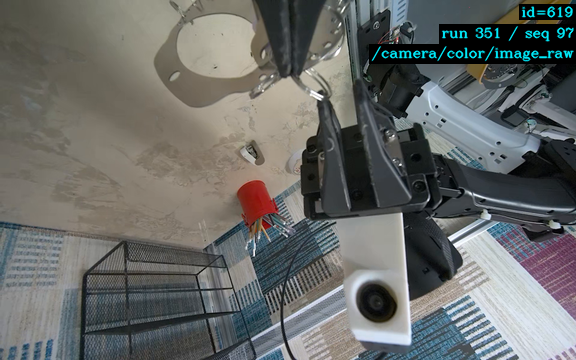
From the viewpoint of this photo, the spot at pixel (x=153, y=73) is 0.31 meters away.
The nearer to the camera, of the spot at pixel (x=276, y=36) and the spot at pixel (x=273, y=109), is the spot at pixel (x=276, y=36).
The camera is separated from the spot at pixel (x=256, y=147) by 0.50 meters.
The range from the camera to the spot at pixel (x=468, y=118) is 0.36 meters.
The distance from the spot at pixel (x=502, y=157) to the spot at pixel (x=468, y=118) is 0.08 meters.
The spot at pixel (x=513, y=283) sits 0.49 meters from the camera.
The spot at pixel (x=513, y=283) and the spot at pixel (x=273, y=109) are 0.70 meters apart.
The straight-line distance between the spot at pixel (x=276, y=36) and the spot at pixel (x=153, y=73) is 0.33 meters.
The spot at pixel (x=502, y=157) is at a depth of 0.33 meters.
